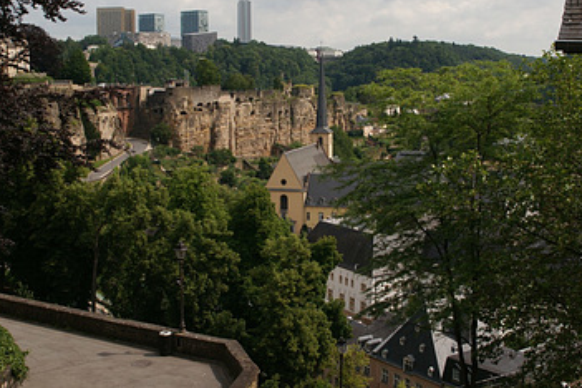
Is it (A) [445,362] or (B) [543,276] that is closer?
(B) [543,276]

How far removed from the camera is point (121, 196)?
28.9 m

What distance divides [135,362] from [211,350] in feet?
5.13

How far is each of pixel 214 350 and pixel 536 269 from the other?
748 centimetres

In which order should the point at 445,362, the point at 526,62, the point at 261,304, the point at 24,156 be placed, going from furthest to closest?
the point at 445,362
the point at 261,304
the point at 526,62
the point at 24,156

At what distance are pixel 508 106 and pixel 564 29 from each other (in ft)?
36.3

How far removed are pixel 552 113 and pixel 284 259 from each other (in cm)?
1702

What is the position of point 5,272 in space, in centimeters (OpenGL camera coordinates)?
(-1043, -286, -3122)

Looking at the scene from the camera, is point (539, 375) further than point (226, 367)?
No

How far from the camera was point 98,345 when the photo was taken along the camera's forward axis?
62.1 feet

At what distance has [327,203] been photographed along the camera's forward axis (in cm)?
7719

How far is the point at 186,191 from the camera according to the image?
33027mm

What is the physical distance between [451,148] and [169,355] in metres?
7.33

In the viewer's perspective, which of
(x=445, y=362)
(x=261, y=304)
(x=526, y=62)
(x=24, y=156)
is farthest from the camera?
(x=445, y=362)

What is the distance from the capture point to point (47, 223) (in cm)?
2977

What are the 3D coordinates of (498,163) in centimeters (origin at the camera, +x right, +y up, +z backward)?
(374, 55, -1507)

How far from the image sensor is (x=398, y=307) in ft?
61.0

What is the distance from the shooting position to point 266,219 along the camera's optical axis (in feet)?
112

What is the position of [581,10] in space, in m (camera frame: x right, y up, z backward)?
(2.09, 1.32, -5.93)

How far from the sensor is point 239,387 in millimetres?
13968

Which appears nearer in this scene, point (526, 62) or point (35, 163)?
point (35, 163)

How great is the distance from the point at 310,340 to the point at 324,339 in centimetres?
98

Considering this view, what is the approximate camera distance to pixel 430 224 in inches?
735
